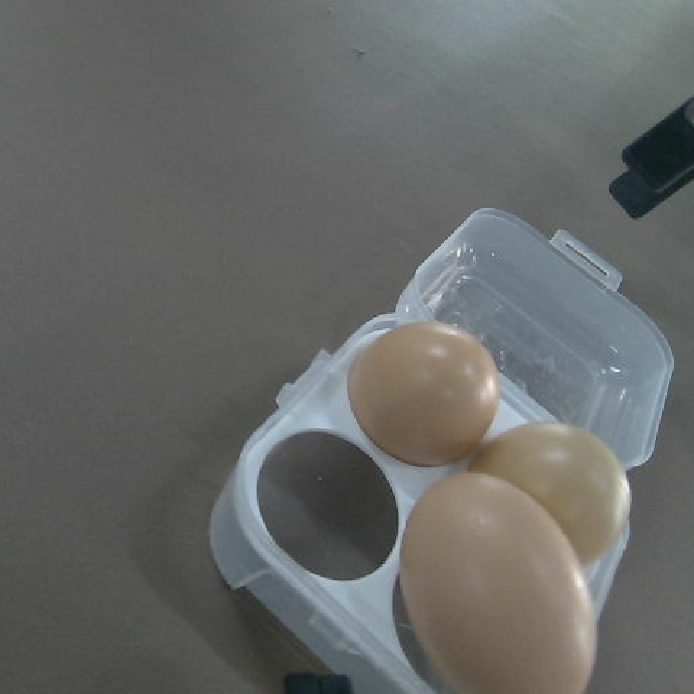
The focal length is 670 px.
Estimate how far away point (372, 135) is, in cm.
34.6
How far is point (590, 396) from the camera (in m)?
0.28
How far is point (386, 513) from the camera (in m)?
0.22
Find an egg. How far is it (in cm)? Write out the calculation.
Location: (496, 596)
Edge pixels: (401, 583), (586, 583)
Apparent span = 586 - 401 = 185 px
Actual span ~ 4.1 cm
Depth = focal length * actual span / apparent span = 670 * 4.1 / 185 = 14.8 cm
